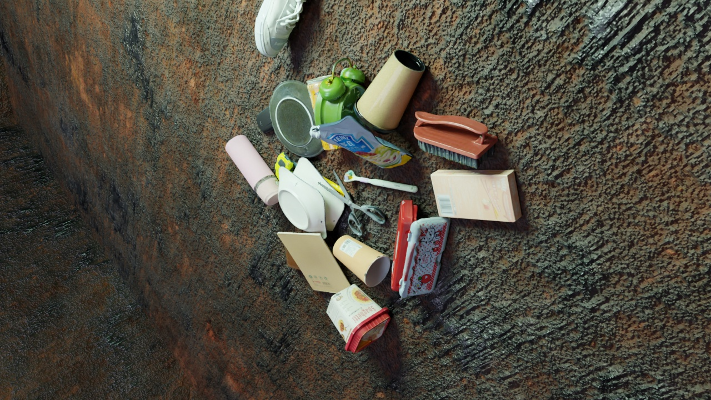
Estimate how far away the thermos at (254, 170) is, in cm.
131.4
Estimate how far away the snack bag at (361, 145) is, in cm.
92.4
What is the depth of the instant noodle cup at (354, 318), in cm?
122.0
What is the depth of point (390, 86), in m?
0.850
